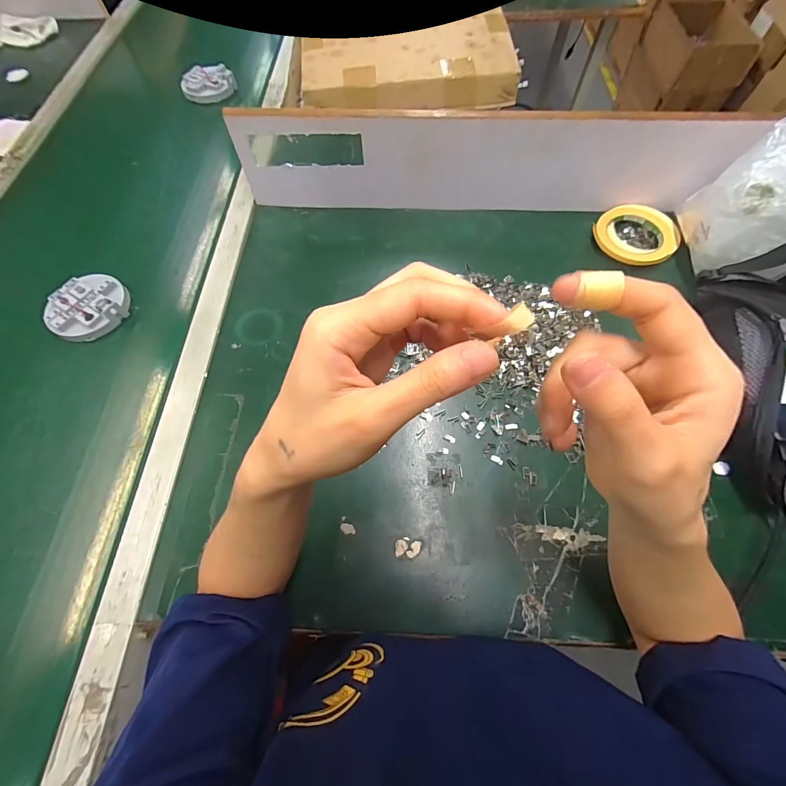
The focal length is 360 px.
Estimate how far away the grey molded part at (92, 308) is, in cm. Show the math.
Endpoints: (44, 308), (130, 308)
Physical size ≈ 11.9 cm
Size in the image = 130 - 44 = 86 px
Distance from the camera = focal length * physical size / size in the image = 360 * 11.9 / 86 = 49.8 cm
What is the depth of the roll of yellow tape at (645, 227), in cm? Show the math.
Endpoints: (592, 234), (680, 235)
Physical size ≈ 12.8 cm
Size in the image = sqrt((680 - 592)^2 + (235 - 234)^2) = 88 px
Distance from the camera = focal length * physical size / size in the image = 360 * 12.8 / 88 = 52.4 cm
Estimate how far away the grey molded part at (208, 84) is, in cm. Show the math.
Endpoints: (180, 84), (237, 84)
Physical size ≈ 11.7 cm
Size in the image = 237 - 180 = 57 px
Distance from the camera = focal length * physical size / size in the image = 360 * 11.7 / 57 = 73.9 cm
